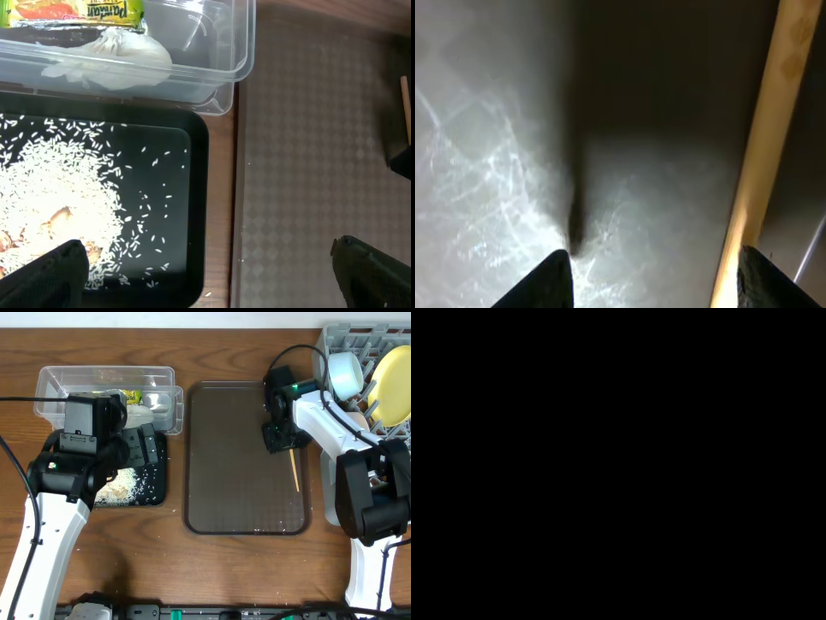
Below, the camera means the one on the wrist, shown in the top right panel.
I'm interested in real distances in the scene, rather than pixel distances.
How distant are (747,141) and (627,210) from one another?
35mm

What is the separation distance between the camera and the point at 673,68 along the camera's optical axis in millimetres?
84

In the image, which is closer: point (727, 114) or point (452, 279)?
point (727, 114)

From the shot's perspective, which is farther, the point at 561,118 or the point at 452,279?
the point at 452,279

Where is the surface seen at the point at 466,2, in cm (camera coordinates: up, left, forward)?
(3.1, 3.1, 7.9)

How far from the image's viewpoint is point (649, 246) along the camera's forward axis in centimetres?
10.5

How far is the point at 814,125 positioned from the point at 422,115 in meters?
0.09

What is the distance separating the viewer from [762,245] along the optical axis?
0.341 feet

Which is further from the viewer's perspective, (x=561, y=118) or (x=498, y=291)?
(x=498, y=291)

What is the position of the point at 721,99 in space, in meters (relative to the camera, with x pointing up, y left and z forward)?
(0.013, -0.024, 0.087)

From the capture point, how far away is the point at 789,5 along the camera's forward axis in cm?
7.5

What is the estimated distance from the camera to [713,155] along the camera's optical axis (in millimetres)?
93

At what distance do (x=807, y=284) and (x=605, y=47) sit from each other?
90 mm

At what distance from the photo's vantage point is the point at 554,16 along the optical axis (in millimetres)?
80

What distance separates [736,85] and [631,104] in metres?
0.03

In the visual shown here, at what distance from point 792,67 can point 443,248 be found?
0.326 ft

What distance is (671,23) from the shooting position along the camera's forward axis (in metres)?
0.08

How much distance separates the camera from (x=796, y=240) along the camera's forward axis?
0.339ft

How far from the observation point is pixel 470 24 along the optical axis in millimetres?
81

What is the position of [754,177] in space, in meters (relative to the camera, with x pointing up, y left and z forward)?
(-0.006, -0.033, 0.092)
